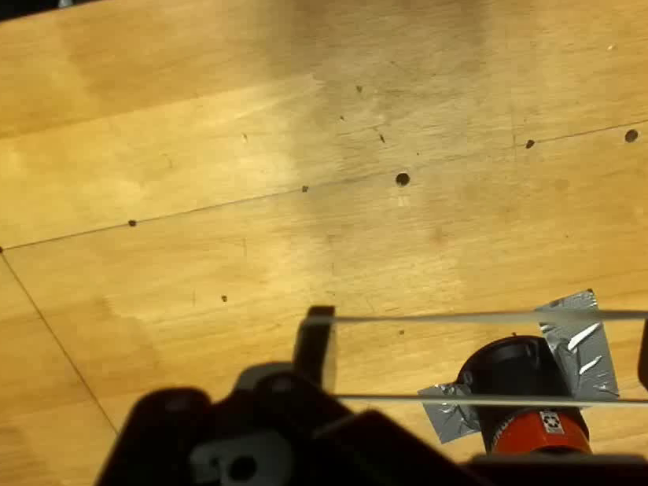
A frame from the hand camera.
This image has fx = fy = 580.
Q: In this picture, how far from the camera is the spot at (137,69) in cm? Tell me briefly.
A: 38.1 cm, roughly.
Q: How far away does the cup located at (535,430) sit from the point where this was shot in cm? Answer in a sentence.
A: I'd estimate 39.7 cm.
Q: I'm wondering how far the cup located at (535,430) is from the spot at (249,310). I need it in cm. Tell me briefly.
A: Roughly 23.7 cm in a straight line.
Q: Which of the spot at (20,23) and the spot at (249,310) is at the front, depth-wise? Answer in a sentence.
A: That's the spot at (20,23).
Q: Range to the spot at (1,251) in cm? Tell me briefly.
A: Close to 46.0 cm.
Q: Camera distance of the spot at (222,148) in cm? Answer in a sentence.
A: It's 40.4 cm away.
